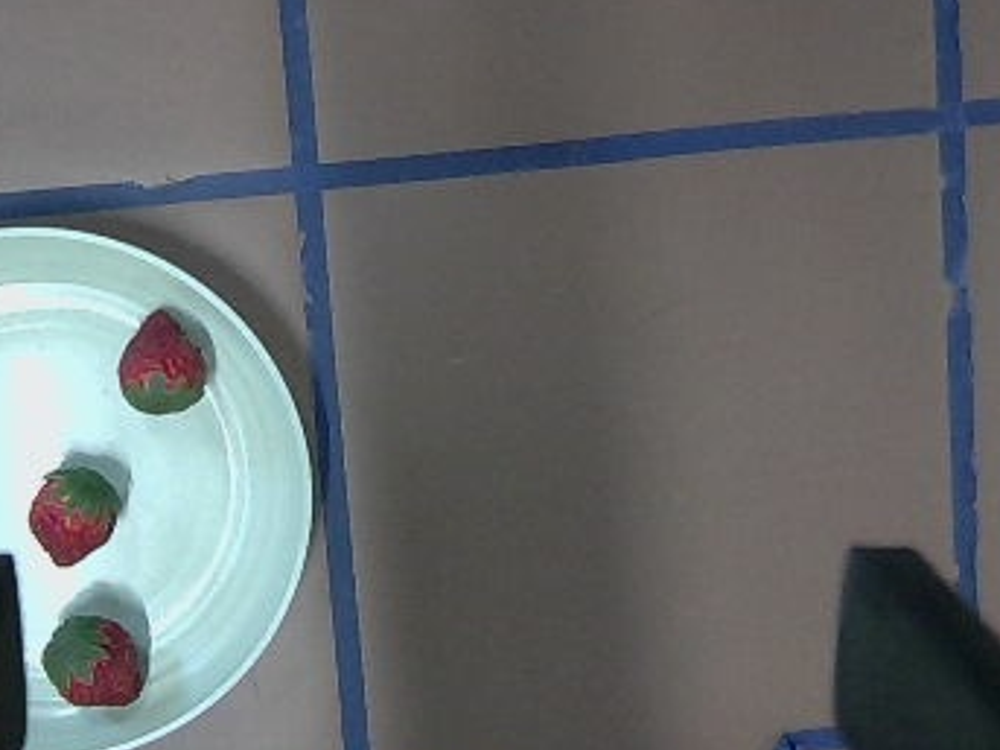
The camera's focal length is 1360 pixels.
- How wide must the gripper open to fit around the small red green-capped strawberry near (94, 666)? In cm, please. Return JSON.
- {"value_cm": 3.7}
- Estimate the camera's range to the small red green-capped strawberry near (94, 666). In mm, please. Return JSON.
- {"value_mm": 490}
